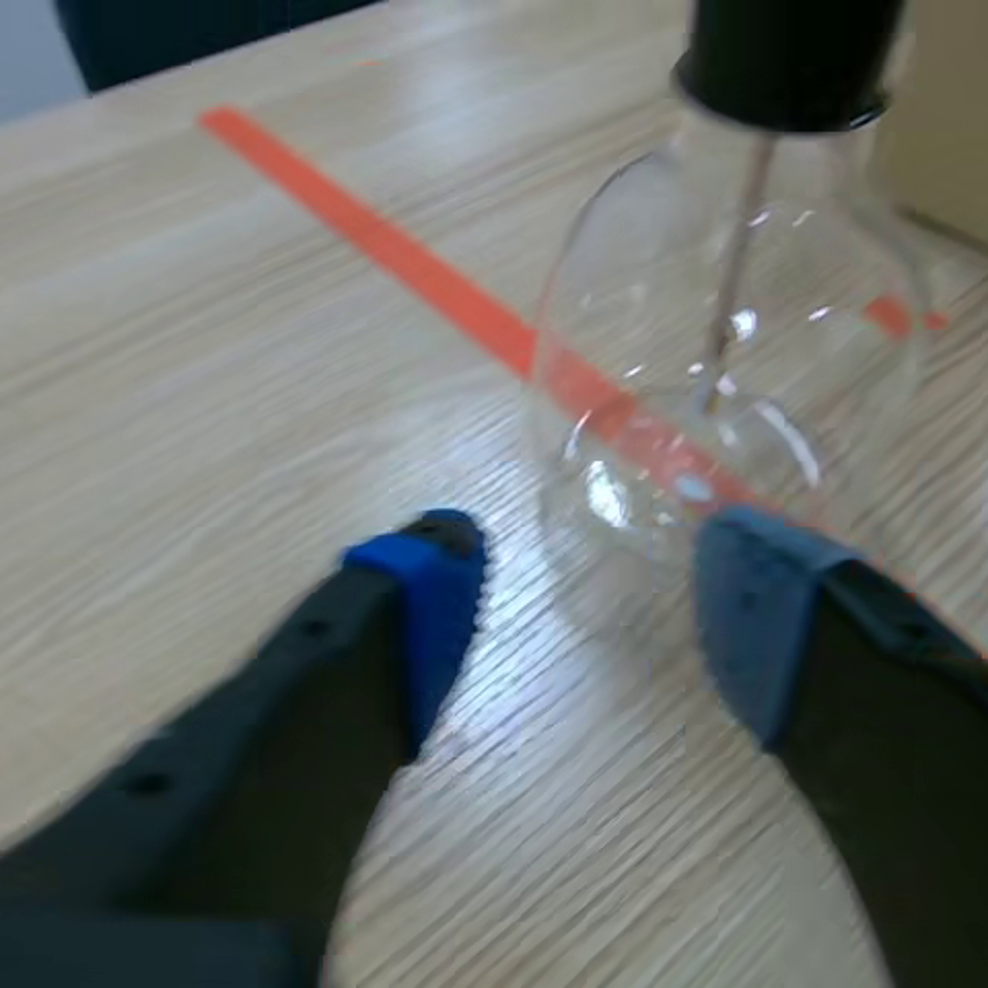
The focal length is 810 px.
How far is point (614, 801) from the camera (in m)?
0.18
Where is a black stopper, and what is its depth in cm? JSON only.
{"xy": [789, 66], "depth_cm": 13.3}
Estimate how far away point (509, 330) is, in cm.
28.4
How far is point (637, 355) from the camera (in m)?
0.17
